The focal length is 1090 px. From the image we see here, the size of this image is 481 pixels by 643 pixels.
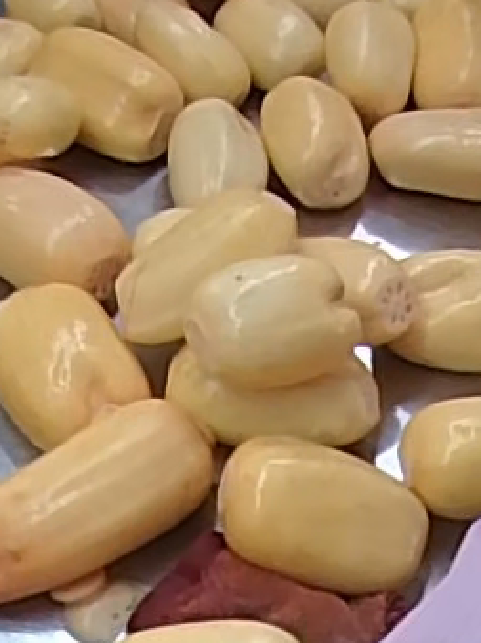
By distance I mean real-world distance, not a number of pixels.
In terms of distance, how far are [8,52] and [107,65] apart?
3.34 inches

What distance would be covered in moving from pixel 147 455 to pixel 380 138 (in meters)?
0.349

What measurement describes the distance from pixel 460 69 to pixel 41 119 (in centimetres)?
32.7

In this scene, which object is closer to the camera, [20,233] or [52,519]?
[52,519]

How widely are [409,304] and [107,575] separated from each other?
0.808ft

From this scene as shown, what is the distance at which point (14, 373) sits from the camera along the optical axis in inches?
26.44

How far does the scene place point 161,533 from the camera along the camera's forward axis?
616 millimetres

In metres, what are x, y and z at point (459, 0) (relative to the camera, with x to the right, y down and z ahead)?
(0.184, -0.269, 0.908)

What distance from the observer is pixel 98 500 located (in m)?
0.588

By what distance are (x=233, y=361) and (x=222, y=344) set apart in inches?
0.47

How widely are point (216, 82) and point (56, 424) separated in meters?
0.334

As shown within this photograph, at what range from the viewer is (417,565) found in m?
0.612

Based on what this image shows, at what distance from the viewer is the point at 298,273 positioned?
24.66 inches

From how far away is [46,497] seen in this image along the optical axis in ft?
1.946

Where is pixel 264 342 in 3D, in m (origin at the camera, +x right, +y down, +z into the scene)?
(0.014, 0.012, 0.612)

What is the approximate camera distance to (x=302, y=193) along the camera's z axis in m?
0.813

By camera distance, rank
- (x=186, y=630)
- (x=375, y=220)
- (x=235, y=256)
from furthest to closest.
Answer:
(x=375, y=220) > (x=235, y=256) > (x=186, y=630)

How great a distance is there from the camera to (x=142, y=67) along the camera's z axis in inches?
32.59

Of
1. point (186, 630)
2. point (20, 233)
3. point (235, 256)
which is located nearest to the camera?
point (186, 630)

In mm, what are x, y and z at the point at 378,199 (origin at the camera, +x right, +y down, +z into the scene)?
(107, -95, 840)

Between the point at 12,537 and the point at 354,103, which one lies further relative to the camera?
the point at 354,103

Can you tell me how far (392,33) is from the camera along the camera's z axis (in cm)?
86.9
